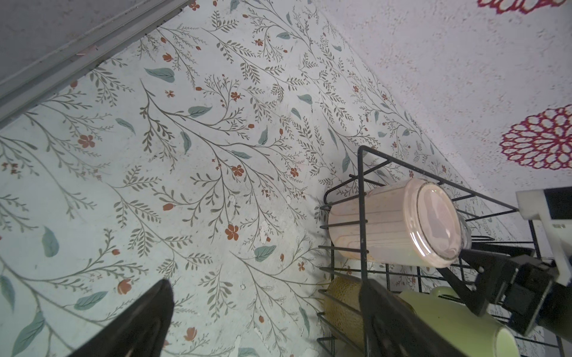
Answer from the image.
distance left right from fingers to the yellow-green mug in inches? Use signs: + is right.

9.3

How far must I push the gripper forward so the fingertips line up with the yellow-green mug in inches?

2.3

